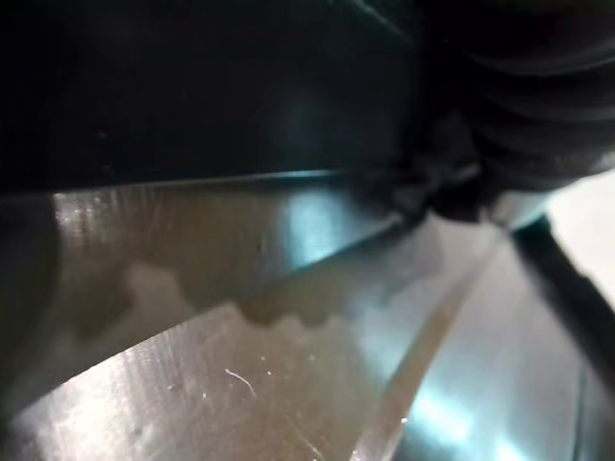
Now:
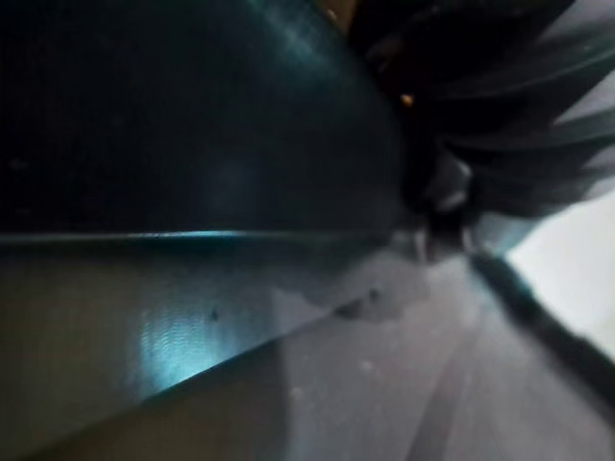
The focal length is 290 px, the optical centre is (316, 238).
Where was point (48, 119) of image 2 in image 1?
on the gripper
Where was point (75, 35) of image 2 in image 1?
on the gripper
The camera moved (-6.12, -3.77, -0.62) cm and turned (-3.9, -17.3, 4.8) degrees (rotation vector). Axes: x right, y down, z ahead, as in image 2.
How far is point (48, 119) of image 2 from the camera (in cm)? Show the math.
Same point in image 1: it moves with the camera, so can't triangulate
Depth ≈ 3.7 cm
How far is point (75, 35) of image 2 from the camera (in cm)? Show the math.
Same point in image 1: it moves with the camera, so can't triangulate
Depth ≈ 3.6 cm
